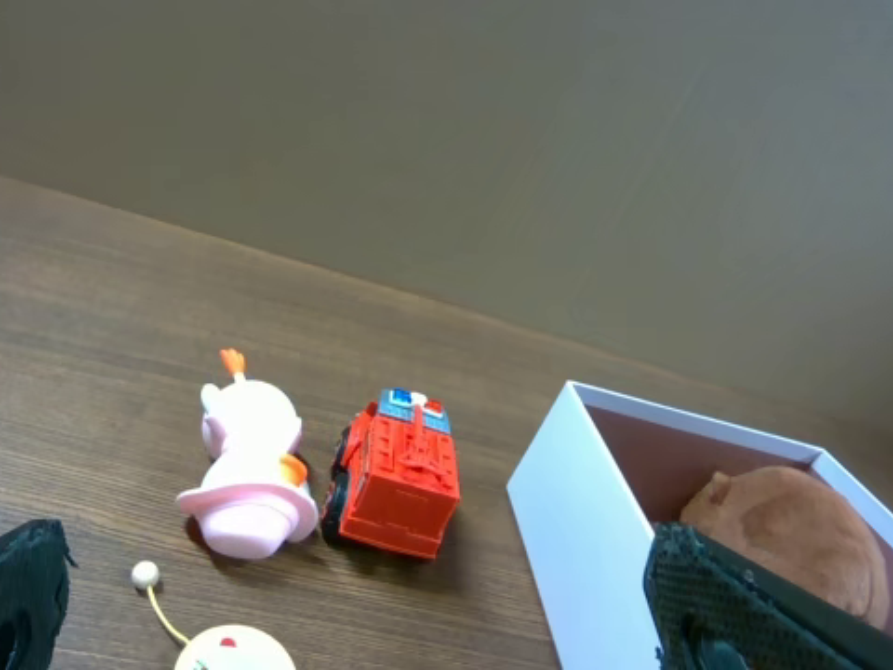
Q: For alignment with the brown plush toy, is a left correction of the hand required?
A) No
B) Yes
A: A) No
Q: How far is the brown plush toy from where the picture was taken?
A) 188 mm
B) 346 mm
A: B) 346 mm
